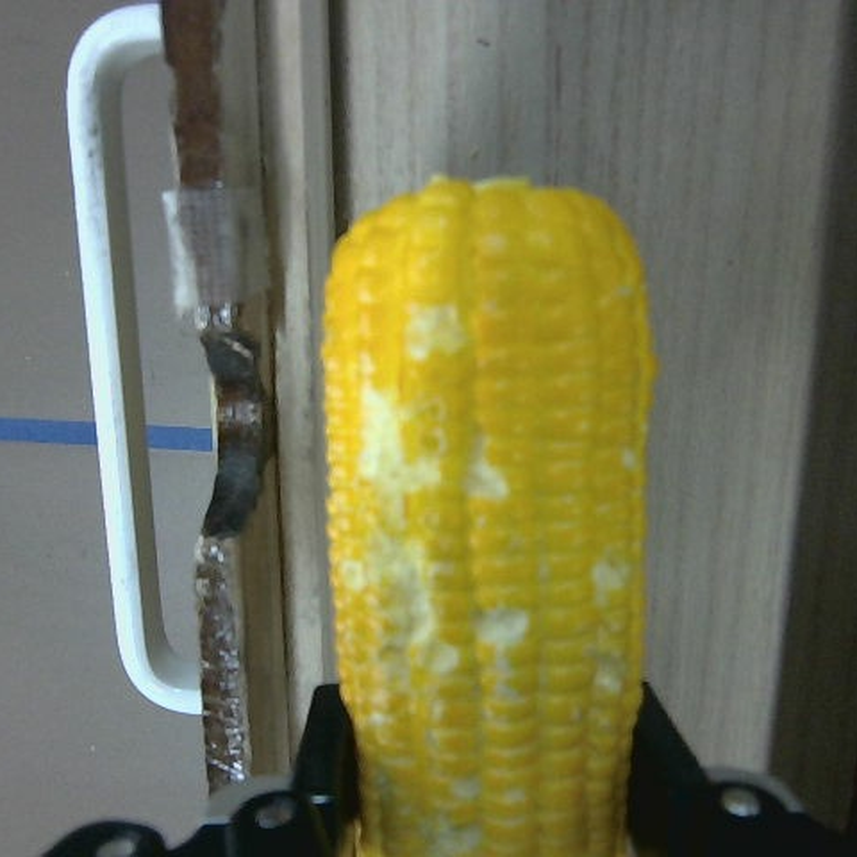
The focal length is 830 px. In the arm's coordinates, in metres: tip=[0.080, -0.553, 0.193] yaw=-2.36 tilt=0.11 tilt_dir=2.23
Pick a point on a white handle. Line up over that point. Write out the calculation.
White handle: at (118, 40)
Going straight down, the gripper lands at: (479, 727)
Offset right in the image ≈ -0.076 m
Offset up in the image ≈ 0.136 m
Image right, in the arm's axes = (cos(yaw), sin(yaw)) = (cos(-2.36), sin(-2.36)) = (-0.710, -0.704)
Image up, in the arm's axes = (-sin(yaw), cos(yaw)) = (0.704, -0.710)
Move = offset right * image right + offset up * image up = -0.076 * (-0.710, -0.704) + 0.136 * (0.704, -0.710) = (0.150, -0.043) m
Goal = tip + move = (0.080, -0.553) + (0.150, -0.043) = (0.230, -0.596) m
Length of the move = sqrt(0.150^2 + (-0.043)^2) = 0.156 m
Lined up to begin with (within 0.02 m)? 0.156 >= 0.02, so no
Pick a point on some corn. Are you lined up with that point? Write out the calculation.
Corn: at (488, 361)
Going straight down, the gripper lands at: (479, 727)
Offset right in the image ≈ -0.001 m
Offset up in the image ≈ 0.076 m
Image right, in the arm's axes = (cos(yaw), sin(yaw)) = (cos(-2.36), sin(-2.36)) = (-0.710, -0.704)
Image up, in the arm's axes = (-sin(yaw), cos(yaw)) = (0.704, -0.710)
Move = offset right * image right + offset up * image up = -0.001 * (-0.710, -0.704) + 0.076 * (0.704, -0.710) = (0.054, -0.053) m
Goal = tip + move = (0.080, -0.553) + (0.054, -0.053) = (0.134, -0.606) m
Length of the move = sqrt(0.054^2 + (-0.053)^2) = 0.076 m
Lined up (within 0.02 m)? 0.076 >= 0.02, so no
